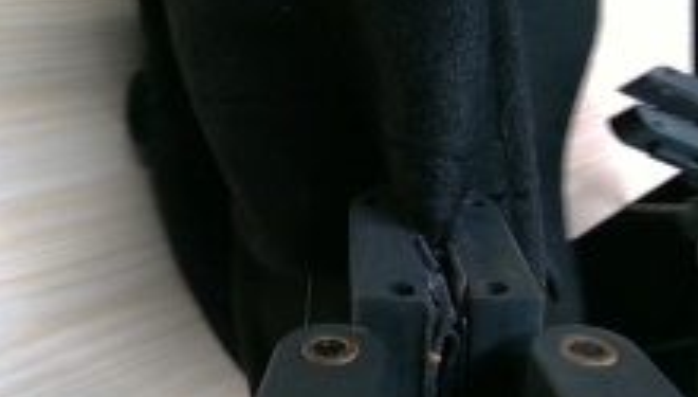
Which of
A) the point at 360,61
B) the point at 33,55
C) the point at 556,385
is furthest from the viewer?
the point at 33,55

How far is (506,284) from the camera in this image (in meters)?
0.085

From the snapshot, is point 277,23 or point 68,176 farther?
point 68,176

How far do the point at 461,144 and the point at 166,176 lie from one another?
0.126m

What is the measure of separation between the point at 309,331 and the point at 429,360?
0.058 ft

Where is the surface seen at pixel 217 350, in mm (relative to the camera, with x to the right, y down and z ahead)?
(-46, 53, 241)

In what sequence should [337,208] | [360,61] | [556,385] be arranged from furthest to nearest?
[337,208]
[360,61]
[556,385]

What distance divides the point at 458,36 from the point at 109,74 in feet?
0.460

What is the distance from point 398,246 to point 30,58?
0.457ft

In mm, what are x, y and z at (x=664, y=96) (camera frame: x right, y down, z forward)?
(137, -44, 297)

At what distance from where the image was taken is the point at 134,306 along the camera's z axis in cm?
21.7

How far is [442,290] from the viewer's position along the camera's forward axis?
92mm

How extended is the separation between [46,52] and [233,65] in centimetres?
8.0

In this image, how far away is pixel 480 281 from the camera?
86mm

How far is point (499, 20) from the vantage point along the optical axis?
4.51 inches

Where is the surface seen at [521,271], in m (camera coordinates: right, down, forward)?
(0.022, 0.009, 0.088)

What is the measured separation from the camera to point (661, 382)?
69 mm

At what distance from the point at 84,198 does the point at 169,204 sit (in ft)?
0.081

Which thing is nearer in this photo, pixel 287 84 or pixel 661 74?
pixel 287 84

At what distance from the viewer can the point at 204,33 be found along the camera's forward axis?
139mm

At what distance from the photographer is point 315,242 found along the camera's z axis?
145mm

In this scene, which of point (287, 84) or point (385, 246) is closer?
point (385, 246)

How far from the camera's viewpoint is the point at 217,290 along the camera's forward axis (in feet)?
0.735
